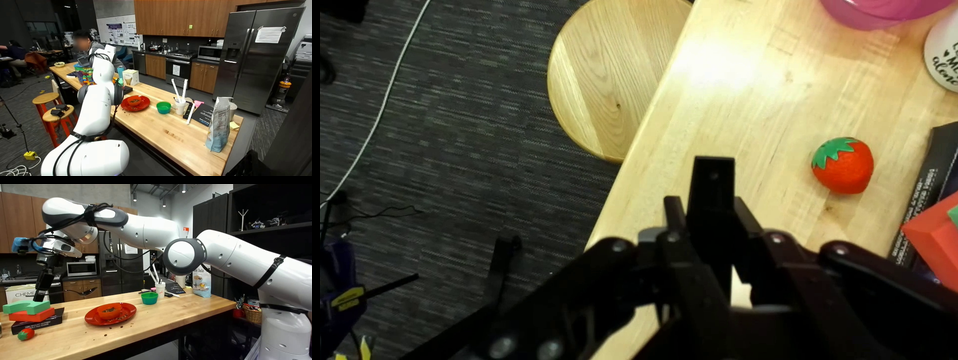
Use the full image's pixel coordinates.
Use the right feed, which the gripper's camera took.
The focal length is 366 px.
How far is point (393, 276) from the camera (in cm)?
150.3
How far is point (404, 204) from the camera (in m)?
1.503
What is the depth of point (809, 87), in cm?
33.9
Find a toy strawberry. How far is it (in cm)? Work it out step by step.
Pixel: (846, 168)
Endpoints: (842, 137), (842, 194)
Span in the image = 194 - 137 = 57 px
True span ≈ 4.8 cm
Distance from the camera = focal length * true span / span in the image = 366 * 4.8 / 57 = 30.8 cm
